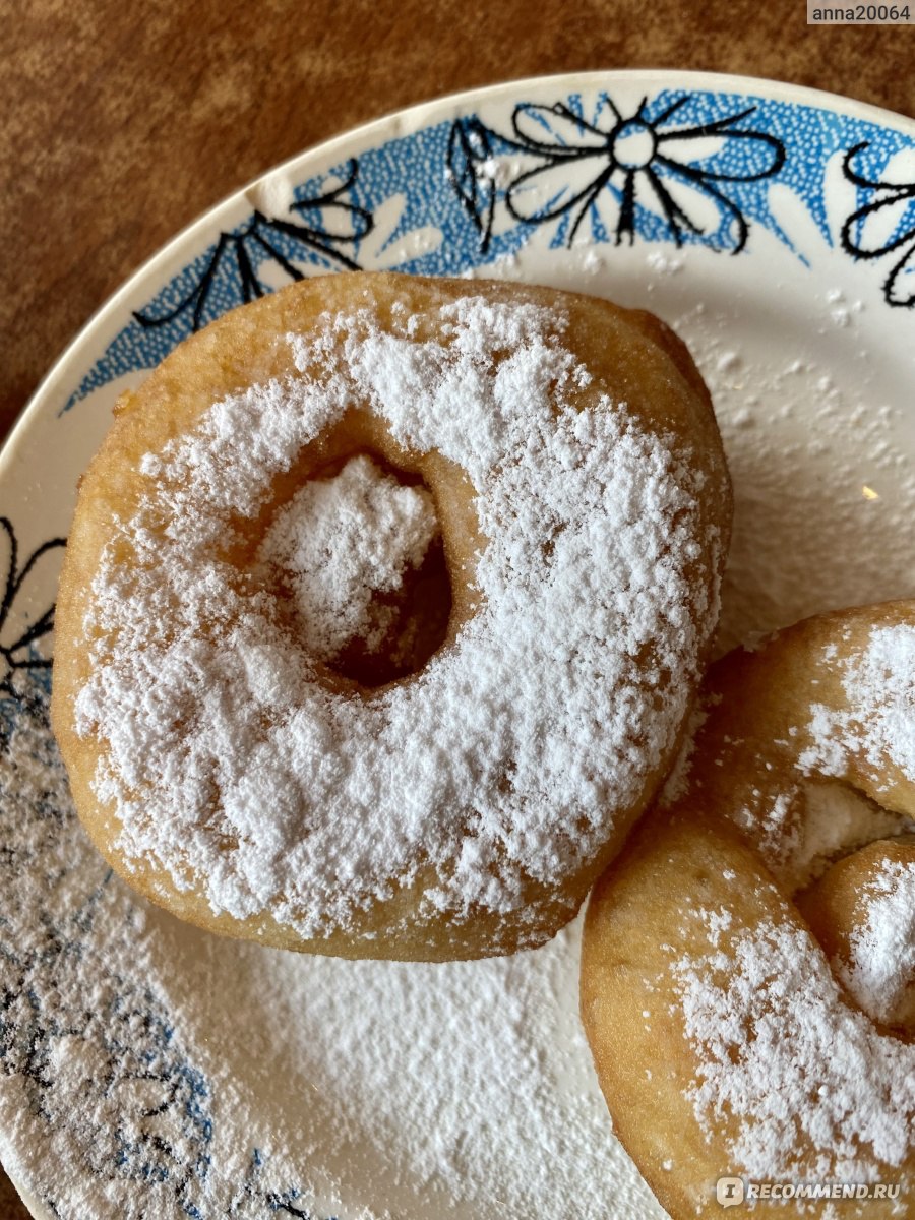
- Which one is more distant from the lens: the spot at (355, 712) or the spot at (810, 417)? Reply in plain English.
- I'd go with the spot at (810, 417).
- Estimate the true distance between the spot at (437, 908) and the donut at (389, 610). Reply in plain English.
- They're about 3.8 centimeters apart.
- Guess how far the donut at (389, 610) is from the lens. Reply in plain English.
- Somewhere near 17.8 centimeters.
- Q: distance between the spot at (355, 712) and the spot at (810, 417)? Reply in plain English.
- Close to 8.5 centimeters.
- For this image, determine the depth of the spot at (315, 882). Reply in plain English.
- Estimated at 16.4 centimeters.
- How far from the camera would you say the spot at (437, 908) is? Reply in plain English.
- 16.5 centimeters from the camera.
